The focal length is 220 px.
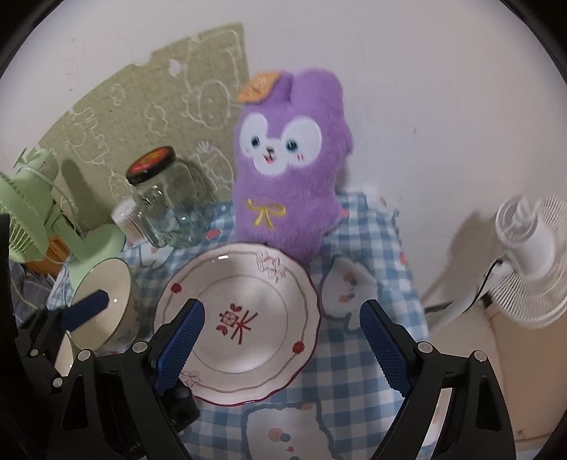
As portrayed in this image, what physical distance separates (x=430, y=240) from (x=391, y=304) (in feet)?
1.097

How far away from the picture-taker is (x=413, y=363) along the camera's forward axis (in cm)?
6.0

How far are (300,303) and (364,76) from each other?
282 millimetres

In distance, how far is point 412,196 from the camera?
34.1 centimetres

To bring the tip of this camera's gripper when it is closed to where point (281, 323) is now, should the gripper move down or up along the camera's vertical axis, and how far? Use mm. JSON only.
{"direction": "down", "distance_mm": 46}

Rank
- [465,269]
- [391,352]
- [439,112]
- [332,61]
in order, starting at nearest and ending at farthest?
1. [391,352]
2. [332,61]
3. [439,112]
4. [465,269]

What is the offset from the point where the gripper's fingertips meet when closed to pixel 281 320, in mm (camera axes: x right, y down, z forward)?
(-1, 43, 86)

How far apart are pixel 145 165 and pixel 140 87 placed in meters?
0.127

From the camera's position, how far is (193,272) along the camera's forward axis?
0.793 feet

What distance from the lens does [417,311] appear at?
0.636ft

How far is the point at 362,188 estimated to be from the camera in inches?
13.05

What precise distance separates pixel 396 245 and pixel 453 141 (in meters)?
0.216

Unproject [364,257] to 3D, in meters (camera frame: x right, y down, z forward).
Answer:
(0.101, 0.017, 0.253)

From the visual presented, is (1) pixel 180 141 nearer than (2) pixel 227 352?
No

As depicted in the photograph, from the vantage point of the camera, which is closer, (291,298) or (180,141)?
(291,298)

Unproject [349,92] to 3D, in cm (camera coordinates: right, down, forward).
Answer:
(8.6, -19.3, 22.0)

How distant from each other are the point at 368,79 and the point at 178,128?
267mm

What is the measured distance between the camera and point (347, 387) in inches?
6.46

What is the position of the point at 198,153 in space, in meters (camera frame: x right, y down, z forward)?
(-0.123, -0.134, 0.290)

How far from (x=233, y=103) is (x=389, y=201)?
30.1cm

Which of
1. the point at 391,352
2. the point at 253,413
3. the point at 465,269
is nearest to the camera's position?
the point at 391,352

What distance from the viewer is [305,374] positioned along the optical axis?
0.179m

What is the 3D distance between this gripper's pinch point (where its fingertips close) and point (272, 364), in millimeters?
89

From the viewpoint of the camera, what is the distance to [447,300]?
0.725m

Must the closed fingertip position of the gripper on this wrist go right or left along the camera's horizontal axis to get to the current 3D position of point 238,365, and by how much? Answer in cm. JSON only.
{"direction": "left", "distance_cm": 4.3}

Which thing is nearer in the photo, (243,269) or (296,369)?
(296,369)

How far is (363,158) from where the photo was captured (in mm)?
294
